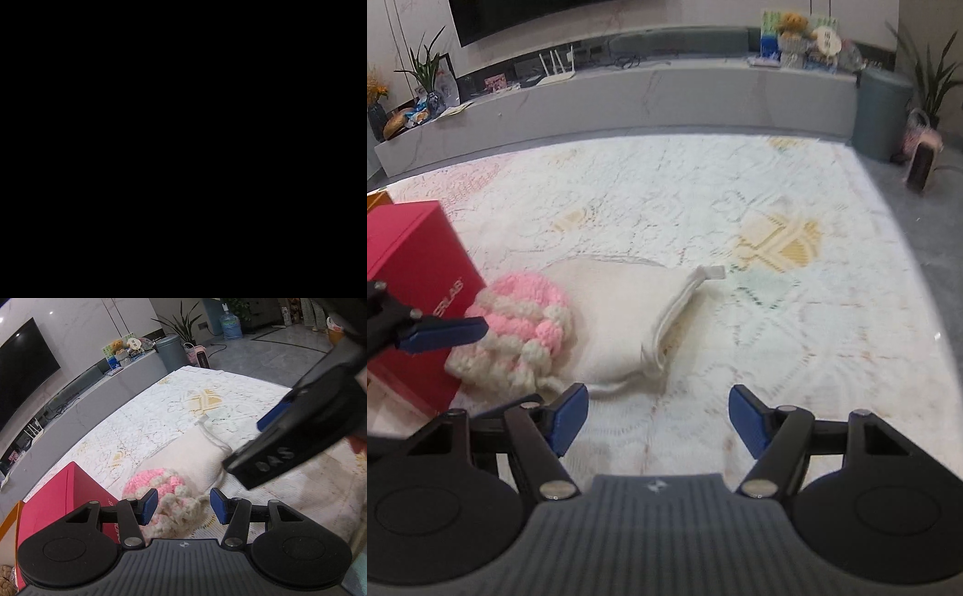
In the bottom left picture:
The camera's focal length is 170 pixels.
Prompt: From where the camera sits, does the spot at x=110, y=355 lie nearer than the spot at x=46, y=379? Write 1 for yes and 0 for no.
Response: 0

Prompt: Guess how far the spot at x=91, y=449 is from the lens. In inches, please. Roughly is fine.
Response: 15

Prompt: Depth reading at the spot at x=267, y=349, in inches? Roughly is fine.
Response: 54

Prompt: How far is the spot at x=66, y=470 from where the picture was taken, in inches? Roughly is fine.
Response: 6

